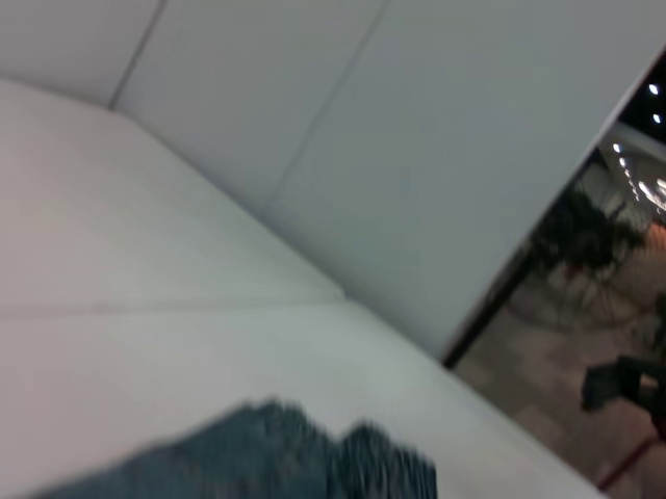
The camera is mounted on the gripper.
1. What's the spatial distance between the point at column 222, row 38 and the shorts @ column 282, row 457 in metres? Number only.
0.851
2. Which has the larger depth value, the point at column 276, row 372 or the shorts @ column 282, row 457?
point at column 276, row 372
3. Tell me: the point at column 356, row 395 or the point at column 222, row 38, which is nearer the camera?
point at column 356, row 395
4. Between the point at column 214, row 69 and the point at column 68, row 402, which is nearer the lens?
point at column 68, row 402
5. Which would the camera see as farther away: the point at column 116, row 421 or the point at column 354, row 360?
point at column 354, row 360
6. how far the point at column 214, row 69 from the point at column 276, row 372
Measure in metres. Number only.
0.701
